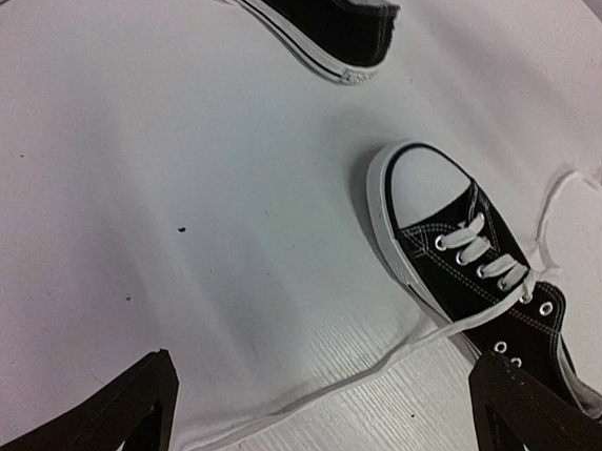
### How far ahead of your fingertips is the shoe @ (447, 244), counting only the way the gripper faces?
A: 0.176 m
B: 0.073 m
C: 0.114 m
C: 0.114 m

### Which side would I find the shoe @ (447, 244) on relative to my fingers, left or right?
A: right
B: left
A: right

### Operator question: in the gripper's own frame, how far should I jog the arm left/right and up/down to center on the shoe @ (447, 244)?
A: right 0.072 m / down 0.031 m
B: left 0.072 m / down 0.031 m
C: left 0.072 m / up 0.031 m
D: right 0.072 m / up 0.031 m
A: right 0.072 m / down 0.031 m

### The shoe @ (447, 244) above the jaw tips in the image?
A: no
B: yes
B: yes

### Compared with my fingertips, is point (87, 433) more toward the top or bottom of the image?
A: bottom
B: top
A: bottom

